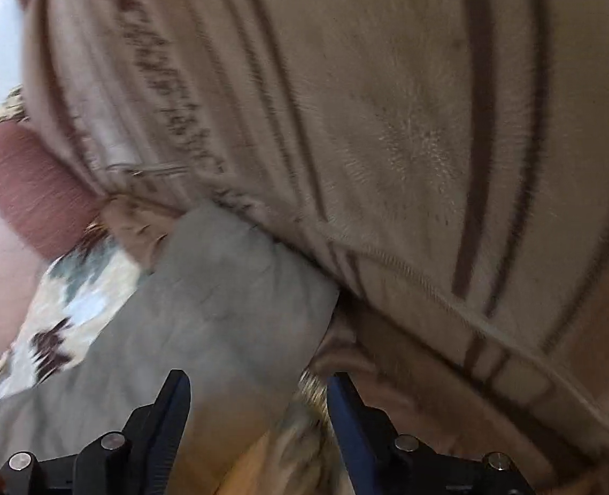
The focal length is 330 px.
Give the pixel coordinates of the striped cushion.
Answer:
(396, 111)

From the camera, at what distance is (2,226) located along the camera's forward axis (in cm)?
26.1

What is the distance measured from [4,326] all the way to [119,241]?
0.729ft

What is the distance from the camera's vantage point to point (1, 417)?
0.121 m

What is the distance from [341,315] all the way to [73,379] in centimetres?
15.9

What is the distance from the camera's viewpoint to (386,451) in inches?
2.78

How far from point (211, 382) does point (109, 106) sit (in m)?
0.212

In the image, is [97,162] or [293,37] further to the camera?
[97,162]

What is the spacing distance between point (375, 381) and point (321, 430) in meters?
0.036

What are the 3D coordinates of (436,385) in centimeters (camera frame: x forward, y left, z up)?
(13.6, -6.4, -6.1)

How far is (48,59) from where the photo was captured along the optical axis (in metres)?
0.231

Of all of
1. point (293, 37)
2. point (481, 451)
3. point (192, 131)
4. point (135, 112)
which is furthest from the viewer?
point (135, 112)

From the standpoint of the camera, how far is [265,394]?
147mm

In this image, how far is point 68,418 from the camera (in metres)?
0.125

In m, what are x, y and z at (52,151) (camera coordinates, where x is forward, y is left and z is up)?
(0.312, 0.306, 0.135)

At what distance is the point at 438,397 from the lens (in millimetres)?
133

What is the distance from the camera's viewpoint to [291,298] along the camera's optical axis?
0.175 m

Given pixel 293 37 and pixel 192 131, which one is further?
pixel 192 131
